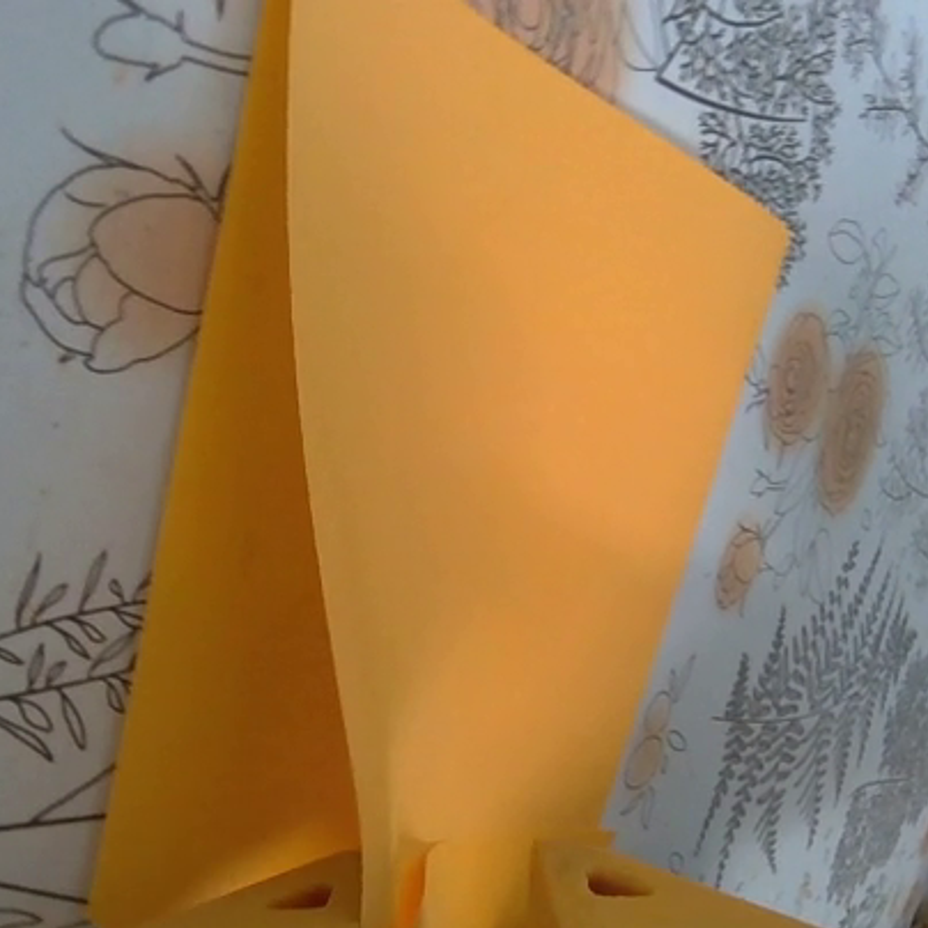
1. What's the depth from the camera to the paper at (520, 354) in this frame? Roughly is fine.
I'd say 11 cm.
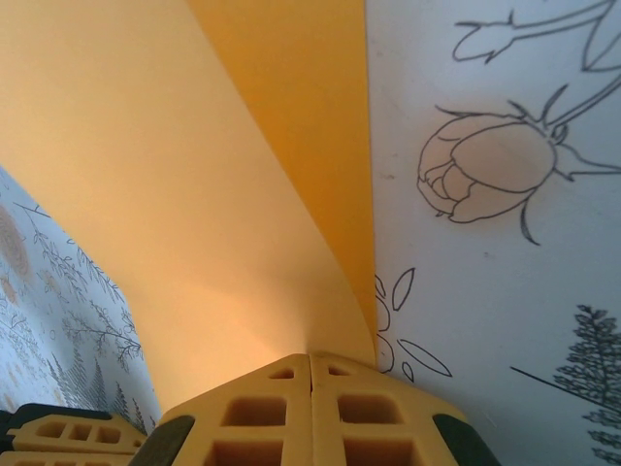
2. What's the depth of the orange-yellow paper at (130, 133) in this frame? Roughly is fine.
I'd say 10 cm.
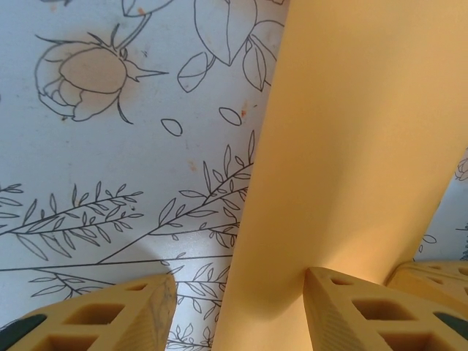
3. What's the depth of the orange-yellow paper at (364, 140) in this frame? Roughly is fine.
I'd say 9 cm.
